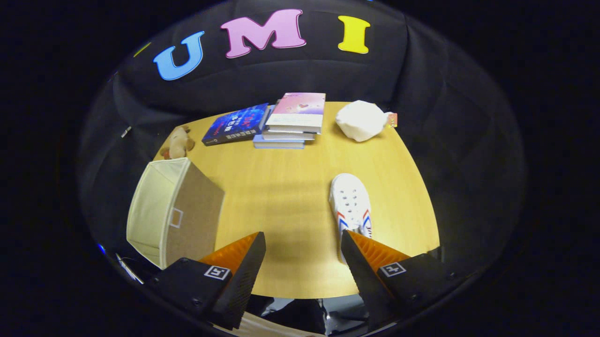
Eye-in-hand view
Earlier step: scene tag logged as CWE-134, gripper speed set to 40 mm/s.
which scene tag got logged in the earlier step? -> The scene tag logged was CWE-134.
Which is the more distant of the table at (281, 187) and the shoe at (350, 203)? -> The table.
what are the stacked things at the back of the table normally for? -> reading
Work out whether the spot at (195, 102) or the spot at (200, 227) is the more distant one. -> The spot at (195, 102).
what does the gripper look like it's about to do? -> pick up the white shoe
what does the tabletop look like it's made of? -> light-coloured wood
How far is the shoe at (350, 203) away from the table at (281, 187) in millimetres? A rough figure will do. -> 185 millimetres.
